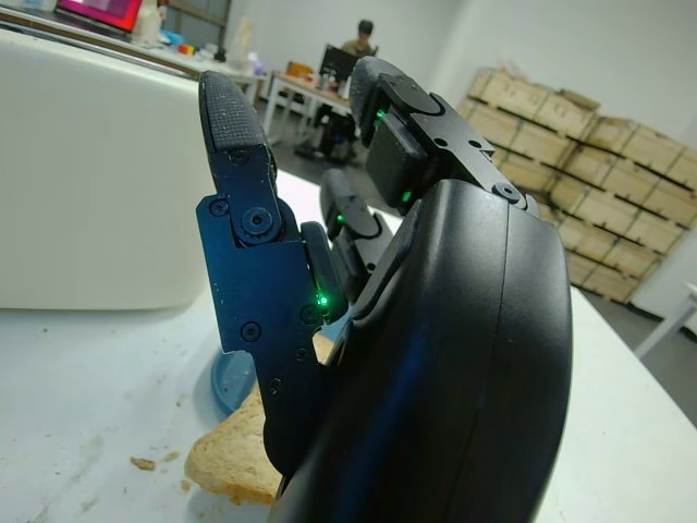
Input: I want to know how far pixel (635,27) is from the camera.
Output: 7.3 ft
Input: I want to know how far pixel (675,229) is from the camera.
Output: 7.5 ft
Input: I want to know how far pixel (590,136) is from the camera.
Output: 7.9 ft
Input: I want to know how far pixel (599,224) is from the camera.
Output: 8.0 ft
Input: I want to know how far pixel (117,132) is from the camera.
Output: 0.6 ft
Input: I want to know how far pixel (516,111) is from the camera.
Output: 7.9 ft
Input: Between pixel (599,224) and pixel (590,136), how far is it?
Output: 2.1 ft
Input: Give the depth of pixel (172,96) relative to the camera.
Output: 0.6 ft
